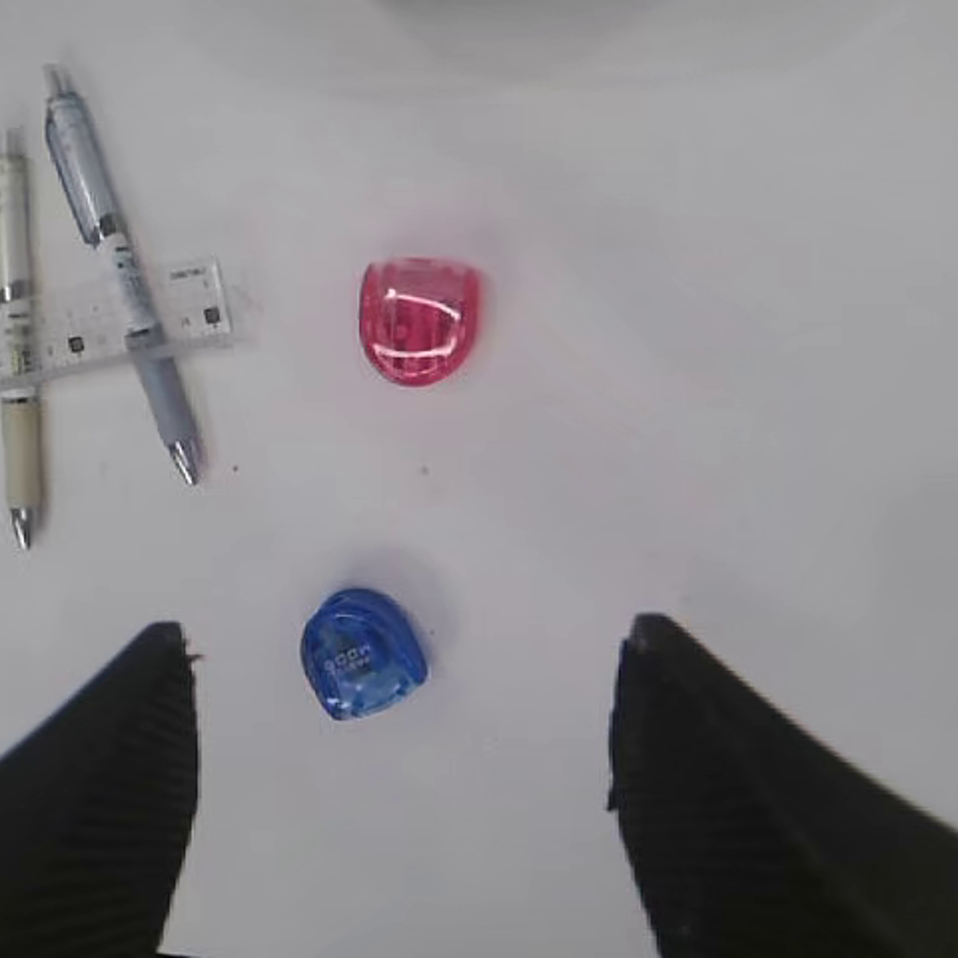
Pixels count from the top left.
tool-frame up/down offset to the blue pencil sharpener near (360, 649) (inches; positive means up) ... -5
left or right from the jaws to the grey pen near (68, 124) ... left
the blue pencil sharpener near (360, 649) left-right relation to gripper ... left
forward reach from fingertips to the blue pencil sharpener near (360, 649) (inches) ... 7
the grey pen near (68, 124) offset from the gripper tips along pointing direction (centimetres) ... 25
